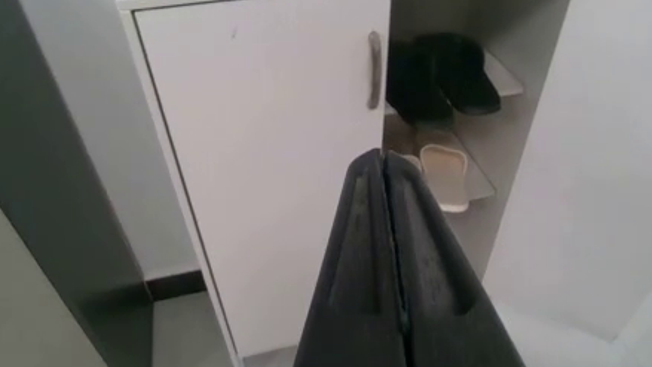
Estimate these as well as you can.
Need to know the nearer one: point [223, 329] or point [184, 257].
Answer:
Point [223, 329]
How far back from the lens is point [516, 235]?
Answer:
842 mm
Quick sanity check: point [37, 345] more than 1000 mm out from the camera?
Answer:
No
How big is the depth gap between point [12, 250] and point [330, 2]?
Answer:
118 mm
